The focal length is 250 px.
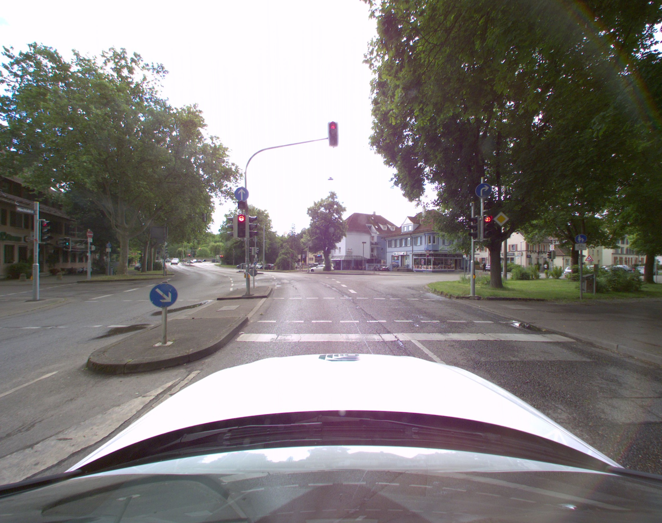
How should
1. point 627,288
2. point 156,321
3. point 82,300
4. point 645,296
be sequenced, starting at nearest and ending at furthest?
point 156,321, point 82,300, point 645,296, point 627,288

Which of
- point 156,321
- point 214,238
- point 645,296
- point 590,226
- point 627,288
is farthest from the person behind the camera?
point 214,238

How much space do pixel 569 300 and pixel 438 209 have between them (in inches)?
352

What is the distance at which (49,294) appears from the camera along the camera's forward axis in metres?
13.2

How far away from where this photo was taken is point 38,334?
5521mm

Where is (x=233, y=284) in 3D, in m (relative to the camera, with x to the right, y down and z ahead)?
(-7.28, 1.70, 17.59)

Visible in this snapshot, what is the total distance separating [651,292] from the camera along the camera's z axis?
43.0 feet

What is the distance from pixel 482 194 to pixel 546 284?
48.8ft

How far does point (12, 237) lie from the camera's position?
70.2ft

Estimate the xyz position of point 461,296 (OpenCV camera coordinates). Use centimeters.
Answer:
(529, 152, 1042)

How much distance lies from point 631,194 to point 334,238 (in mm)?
30829

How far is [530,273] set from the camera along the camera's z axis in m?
25.7

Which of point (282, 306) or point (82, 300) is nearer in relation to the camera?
point (282, 306)

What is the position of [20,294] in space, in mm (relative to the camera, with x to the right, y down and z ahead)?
(-17174, 1825, 13512)

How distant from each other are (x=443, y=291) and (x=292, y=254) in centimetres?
3138

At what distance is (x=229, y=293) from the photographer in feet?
38.9

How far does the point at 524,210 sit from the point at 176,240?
221 ft

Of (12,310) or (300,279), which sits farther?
(300,279)

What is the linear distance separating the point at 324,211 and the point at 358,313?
99.0 feet

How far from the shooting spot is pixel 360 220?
62.0 meters

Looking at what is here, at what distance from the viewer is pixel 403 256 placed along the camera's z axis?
50.3 m

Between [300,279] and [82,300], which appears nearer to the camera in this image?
[82,300]

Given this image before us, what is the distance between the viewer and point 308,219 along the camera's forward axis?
35.9 meters
